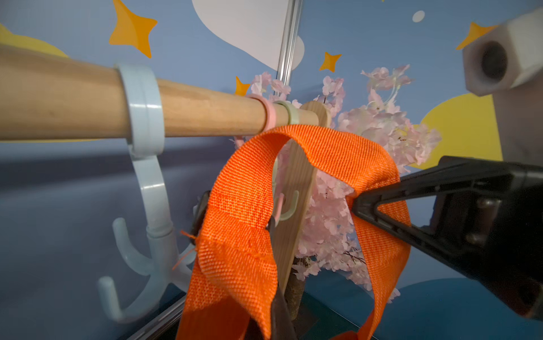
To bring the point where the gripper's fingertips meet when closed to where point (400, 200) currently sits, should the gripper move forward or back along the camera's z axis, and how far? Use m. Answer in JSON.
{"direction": "forward", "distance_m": 0.032}

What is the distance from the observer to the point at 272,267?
0.276 feet

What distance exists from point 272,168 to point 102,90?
0.08 metres

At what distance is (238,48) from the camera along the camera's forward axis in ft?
1.45

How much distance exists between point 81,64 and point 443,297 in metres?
0.80

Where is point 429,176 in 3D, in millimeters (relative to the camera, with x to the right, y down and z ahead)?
(106, -4, 125)

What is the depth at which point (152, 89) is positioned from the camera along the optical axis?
88 millimetres

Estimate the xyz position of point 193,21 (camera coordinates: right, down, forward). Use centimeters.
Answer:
(-13.4, -26.7, 33.9)

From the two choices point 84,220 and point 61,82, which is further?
point 84,220

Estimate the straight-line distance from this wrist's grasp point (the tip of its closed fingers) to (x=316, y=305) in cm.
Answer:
69.0

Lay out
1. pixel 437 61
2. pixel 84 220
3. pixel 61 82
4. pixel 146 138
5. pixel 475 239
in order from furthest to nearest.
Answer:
1. pixel 437 61
2. pixel 84 220
3. pixel 475 239
4. pixel 146 138
5. pixel 61 82

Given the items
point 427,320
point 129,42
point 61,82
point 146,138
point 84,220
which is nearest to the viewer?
point 61,82

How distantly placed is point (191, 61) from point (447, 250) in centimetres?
43.3

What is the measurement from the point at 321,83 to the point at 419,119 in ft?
0.89

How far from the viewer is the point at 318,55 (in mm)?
559

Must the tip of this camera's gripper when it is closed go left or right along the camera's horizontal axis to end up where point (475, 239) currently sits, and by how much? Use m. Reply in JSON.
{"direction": "right", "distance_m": 0.122}

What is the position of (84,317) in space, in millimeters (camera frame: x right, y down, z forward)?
(-336, 231, 345)

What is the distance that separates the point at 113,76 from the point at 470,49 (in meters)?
0.20

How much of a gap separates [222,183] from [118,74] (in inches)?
2.50

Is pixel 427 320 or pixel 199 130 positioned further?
pixel 427 320

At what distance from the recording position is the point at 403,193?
12.6 centimetres

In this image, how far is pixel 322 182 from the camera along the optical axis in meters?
0.32

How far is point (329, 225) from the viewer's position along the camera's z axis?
370mm

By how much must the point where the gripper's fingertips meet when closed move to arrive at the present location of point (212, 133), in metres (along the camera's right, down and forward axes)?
(-0.037, -0.080, 0.030)

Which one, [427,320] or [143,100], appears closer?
[143,100]

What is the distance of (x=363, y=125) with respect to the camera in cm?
27.8

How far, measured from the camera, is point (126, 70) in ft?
0.27
